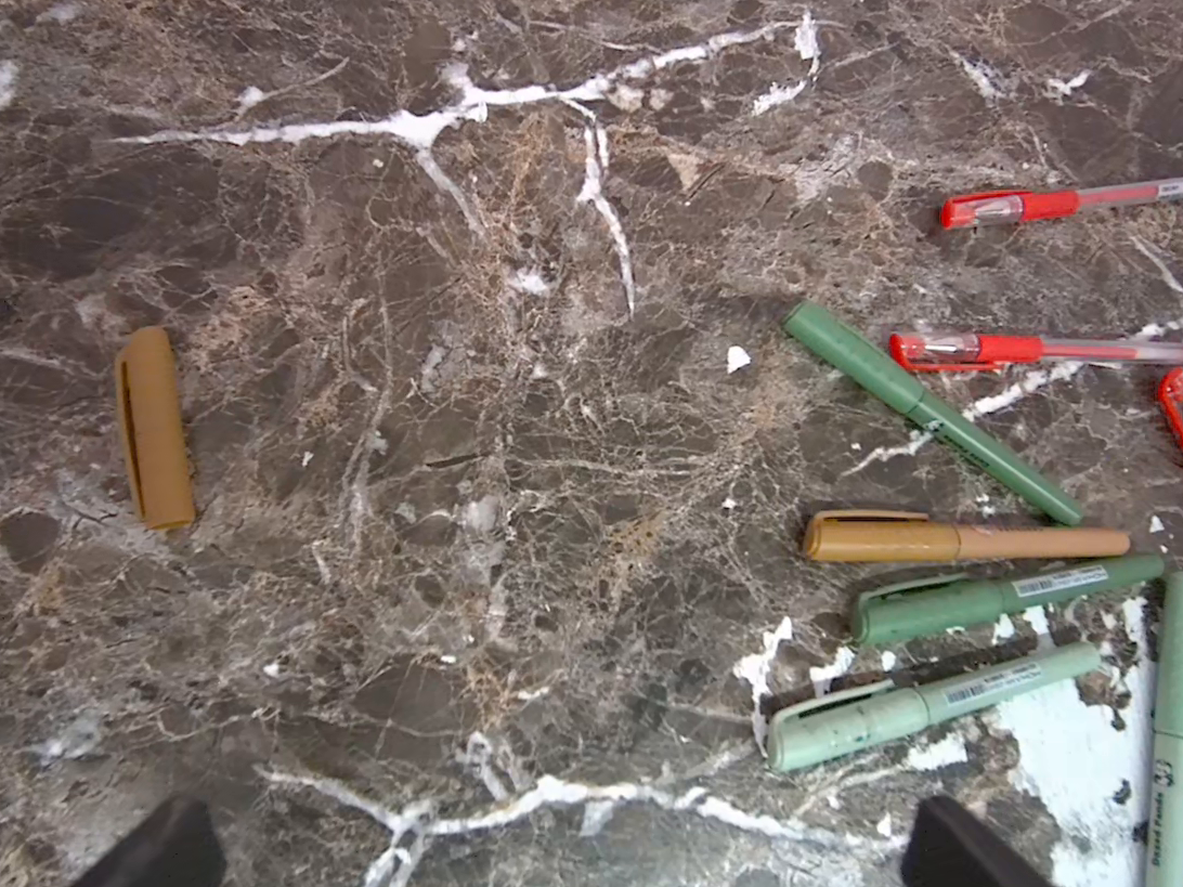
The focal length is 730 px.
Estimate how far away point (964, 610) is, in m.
0.263
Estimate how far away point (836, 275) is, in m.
0.294
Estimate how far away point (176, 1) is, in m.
0.260
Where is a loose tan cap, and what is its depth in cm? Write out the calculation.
Location: (152, 426)
Edges: (138, 329), (166, 530)
Size in the image = √((166 - 138)² + (530 - 329)²) = 203 px
Real size ≈ 5.9 cm
Depth = focal length · real size / size in the image = 730 · 5.9 / 203 = 21.2 cm
